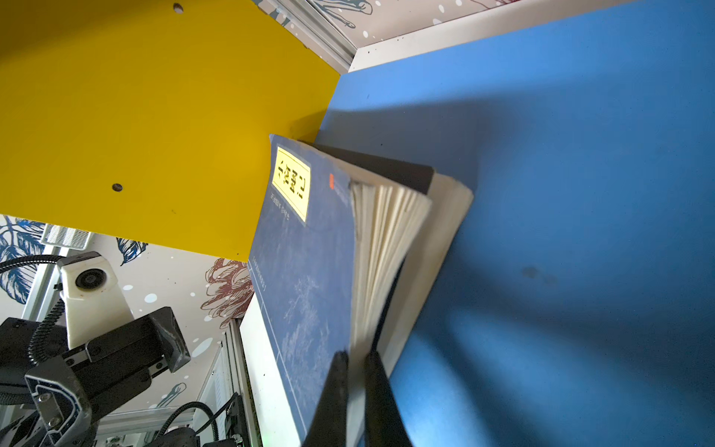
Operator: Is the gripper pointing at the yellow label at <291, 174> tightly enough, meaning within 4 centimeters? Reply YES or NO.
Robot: NO
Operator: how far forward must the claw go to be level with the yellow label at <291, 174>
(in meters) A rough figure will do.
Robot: roughly 0.11 meters
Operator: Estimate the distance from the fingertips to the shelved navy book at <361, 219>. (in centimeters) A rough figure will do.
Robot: roughly 5 centimeters
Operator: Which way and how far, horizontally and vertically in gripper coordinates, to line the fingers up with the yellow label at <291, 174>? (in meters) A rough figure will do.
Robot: 0.04 meters to the left, 0.03 meters up
